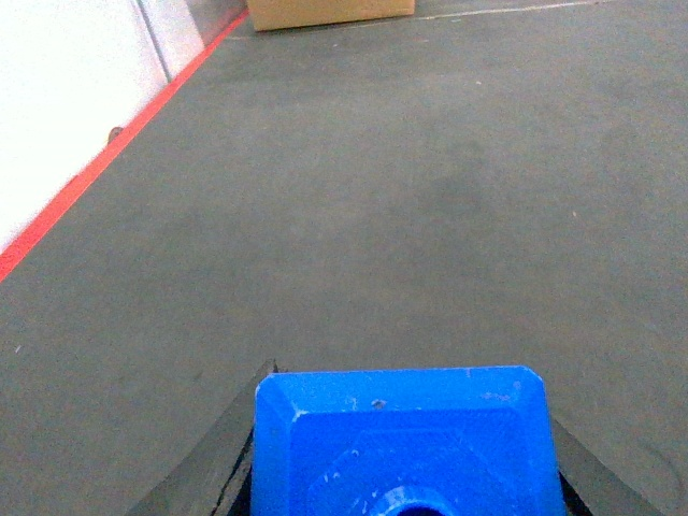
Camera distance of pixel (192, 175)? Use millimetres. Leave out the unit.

642

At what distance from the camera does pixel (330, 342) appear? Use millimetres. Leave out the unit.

381

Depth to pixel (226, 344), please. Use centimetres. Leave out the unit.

39

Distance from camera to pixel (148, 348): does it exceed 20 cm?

yes

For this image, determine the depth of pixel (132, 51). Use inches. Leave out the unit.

34

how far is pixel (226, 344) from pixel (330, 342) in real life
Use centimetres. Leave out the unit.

10

